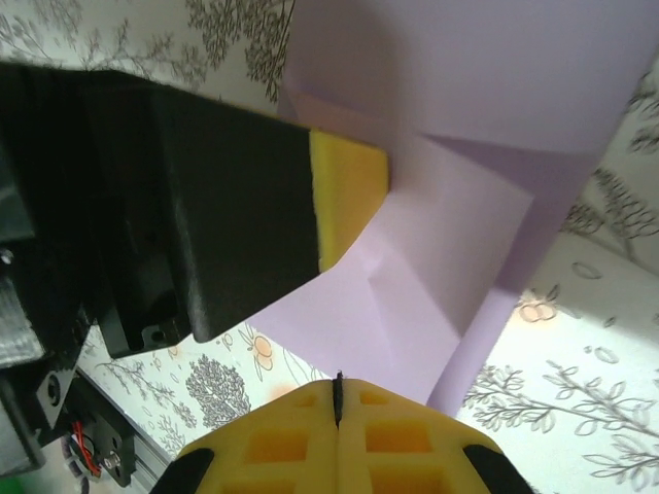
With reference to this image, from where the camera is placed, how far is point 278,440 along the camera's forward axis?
2.80 inches

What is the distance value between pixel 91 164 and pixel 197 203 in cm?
2.4

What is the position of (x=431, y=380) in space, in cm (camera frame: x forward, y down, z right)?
(13.8, 4.6, 3.4)

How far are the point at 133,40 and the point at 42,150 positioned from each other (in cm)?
14.7

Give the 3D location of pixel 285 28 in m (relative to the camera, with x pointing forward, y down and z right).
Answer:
(0.133, -0.073, -0.016)

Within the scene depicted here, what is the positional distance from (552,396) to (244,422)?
9.2cm

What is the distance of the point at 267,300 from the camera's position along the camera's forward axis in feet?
0.325

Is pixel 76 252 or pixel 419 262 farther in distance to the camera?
pixel 419 262

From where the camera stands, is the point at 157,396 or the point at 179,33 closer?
the point at 179,33

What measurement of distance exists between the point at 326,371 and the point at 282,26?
13.1 cm

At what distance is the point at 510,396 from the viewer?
0.404 ft

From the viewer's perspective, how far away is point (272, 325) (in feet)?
0.588

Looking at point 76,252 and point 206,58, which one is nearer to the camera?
point 76,252

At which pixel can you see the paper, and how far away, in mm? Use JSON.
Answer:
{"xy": [443, 268], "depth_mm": 124}

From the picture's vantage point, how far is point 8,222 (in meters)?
0.056

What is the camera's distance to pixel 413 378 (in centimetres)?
14.2

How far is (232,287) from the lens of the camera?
9.4 cm

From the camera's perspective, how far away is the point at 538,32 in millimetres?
94
